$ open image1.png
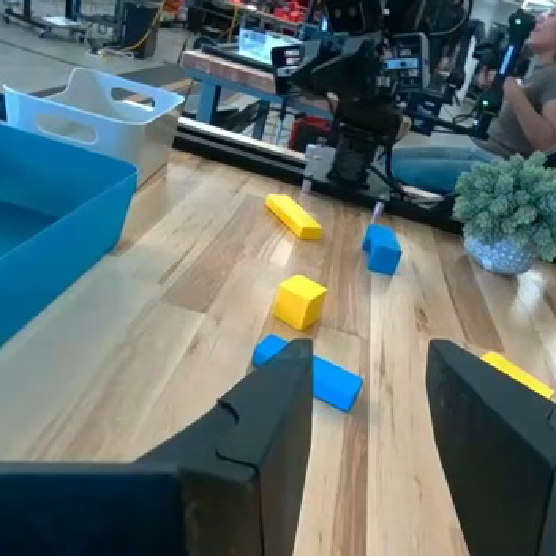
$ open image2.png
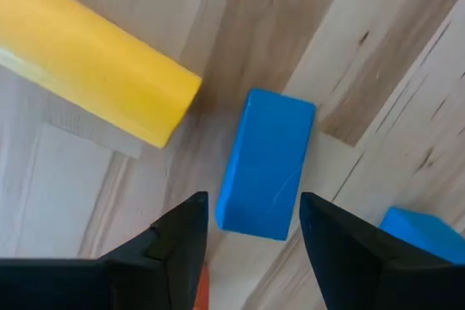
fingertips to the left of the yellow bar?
No.
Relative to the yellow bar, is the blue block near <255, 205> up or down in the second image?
down
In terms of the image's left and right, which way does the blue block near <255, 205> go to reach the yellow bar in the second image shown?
left
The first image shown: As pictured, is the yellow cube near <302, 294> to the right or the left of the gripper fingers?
left
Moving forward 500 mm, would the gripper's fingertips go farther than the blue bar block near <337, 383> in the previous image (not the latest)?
Yes.
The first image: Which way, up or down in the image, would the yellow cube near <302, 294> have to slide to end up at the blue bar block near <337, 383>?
down
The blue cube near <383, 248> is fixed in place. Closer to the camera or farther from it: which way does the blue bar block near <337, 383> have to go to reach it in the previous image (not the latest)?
farther
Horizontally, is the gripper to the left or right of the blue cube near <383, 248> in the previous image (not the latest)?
left
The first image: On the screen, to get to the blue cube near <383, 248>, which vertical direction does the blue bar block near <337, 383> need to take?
up
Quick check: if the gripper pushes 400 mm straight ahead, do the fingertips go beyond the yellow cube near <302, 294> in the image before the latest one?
Yes.
